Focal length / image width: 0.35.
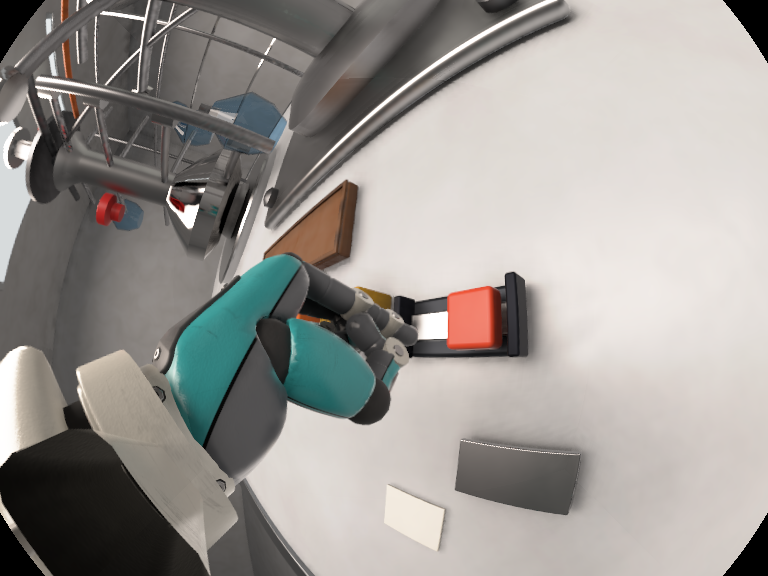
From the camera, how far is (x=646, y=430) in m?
0.082

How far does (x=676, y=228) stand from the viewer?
0.088 metres

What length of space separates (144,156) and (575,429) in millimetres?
6198

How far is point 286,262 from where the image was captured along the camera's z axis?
0.258ft

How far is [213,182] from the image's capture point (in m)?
1.010

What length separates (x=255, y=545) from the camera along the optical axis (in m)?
2.789

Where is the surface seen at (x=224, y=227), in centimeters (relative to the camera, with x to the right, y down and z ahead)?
(-88.3, -33.5, 127.8)

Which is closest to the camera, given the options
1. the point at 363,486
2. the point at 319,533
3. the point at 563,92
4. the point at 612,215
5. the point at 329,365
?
the point at 329,365

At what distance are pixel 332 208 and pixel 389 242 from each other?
14.3 centimetres

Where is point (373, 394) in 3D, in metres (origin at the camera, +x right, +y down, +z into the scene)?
(-0.003, 0.028, 0.066)

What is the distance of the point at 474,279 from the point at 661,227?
0.481ft

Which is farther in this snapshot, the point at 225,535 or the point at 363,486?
the point at 225,535

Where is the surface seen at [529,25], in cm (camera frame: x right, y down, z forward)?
(16.5, -29.7, 16.5)

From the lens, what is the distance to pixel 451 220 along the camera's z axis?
23.3cm

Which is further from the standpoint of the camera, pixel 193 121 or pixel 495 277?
pixel 193 121

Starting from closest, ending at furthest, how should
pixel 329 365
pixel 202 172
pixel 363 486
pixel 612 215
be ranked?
1. pixel 329 365
2. pixel 612 215
3. pixel 363 486
4. pixel 202 172

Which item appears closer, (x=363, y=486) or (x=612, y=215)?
(x=612, y=215)

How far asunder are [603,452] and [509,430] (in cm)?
6.8

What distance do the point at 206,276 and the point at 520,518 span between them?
5063 mm

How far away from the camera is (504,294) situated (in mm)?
172

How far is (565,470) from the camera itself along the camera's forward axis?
10.4 centimetres

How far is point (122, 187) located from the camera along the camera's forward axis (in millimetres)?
871

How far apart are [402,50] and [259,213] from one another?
91.0 centimetres
